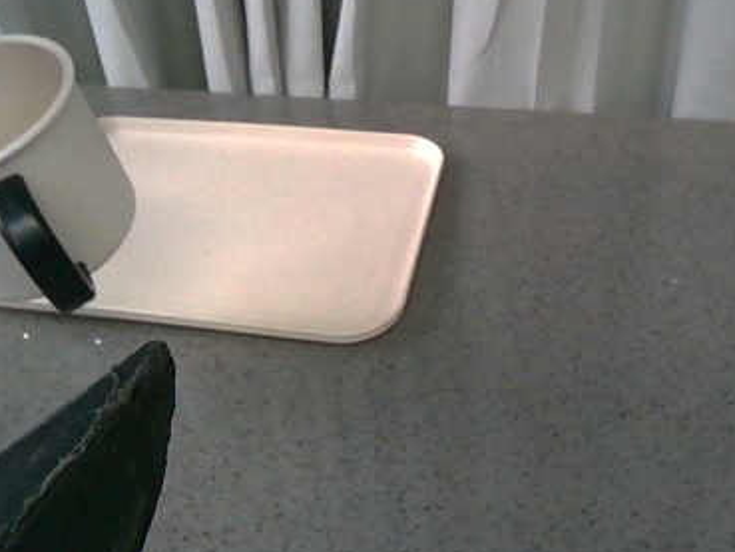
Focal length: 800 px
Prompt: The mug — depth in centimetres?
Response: 32 centimetres

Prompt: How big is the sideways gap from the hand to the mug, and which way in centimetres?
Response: 18 centimetres to the left

